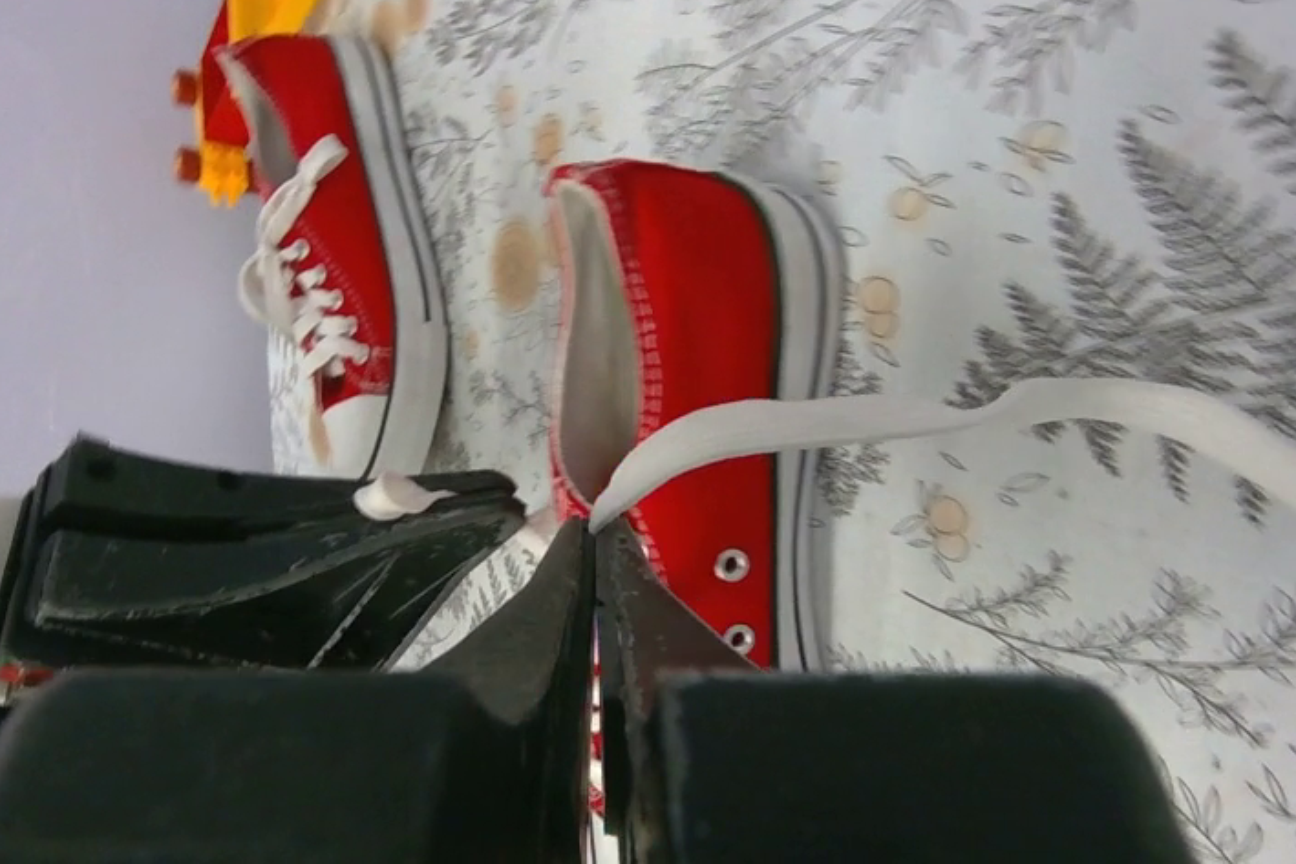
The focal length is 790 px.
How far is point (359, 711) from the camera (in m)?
0.03
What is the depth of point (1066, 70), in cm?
16.9
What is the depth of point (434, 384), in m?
0.39
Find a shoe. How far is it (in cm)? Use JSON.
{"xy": [339, 278], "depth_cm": 39.0}
